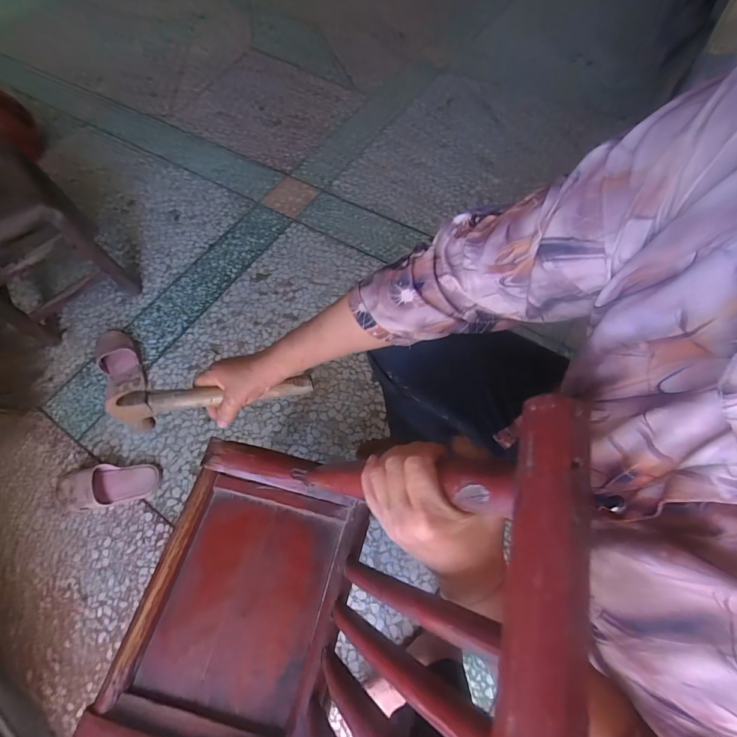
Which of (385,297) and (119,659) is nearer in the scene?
(385,297)

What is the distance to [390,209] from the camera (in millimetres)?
1147

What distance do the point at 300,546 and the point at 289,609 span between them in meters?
0.07

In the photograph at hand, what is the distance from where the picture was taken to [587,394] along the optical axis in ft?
0.94

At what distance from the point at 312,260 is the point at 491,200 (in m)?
0.59

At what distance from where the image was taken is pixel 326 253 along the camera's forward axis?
3.591ft

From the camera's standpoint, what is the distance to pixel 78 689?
2.152ft

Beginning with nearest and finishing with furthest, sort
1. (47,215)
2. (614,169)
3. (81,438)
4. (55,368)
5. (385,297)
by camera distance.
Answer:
(614,169)
(385,297)
(47,215)
(81,438)
(55,368)

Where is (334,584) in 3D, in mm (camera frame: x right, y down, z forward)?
(-42, 270, 468)

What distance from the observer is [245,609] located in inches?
18.27

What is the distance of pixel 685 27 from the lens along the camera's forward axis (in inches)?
40.95

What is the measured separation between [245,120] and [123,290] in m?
0.81

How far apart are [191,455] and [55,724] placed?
48.0 centimetres

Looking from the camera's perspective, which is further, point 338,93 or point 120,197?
point 338,93

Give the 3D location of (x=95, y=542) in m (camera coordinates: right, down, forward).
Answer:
(-0.565, 0.360, 0.771)

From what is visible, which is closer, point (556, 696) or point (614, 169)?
point (556, 696)

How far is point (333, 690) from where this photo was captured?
34.8 cm

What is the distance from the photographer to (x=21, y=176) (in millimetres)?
877

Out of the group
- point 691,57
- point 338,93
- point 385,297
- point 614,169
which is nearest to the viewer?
point 614,169

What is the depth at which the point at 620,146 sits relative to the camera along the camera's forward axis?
0.747 feet

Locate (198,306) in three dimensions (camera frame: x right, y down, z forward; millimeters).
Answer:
(-472, -172, 1037)

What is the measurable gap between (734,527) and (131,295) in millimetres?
1256

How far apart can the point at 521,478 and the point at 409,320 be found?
0.690 feet
